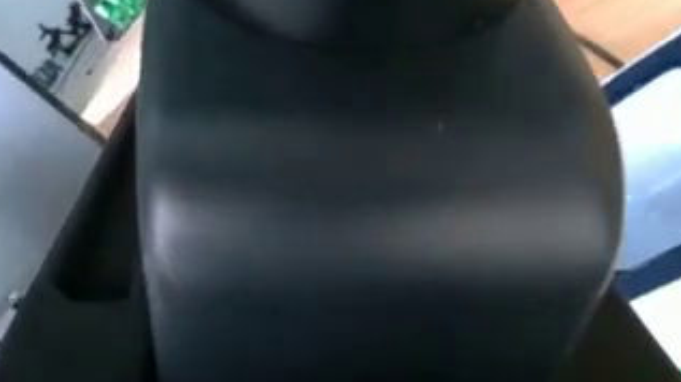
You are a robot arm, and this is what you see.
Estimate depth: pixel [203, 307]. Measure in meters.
0.056
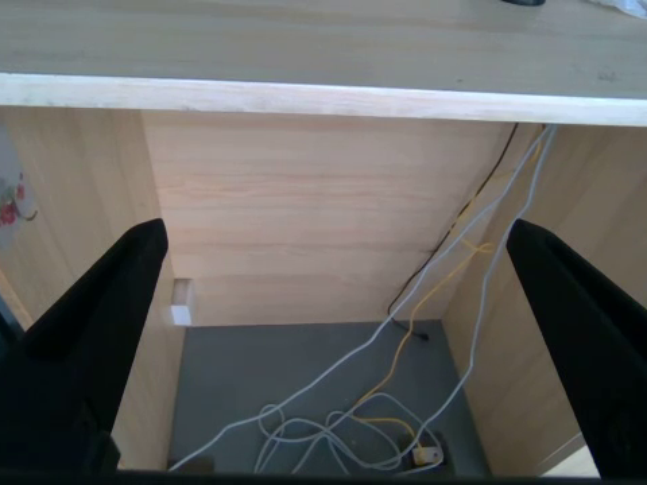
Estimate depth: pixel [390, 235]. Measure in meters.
1.027
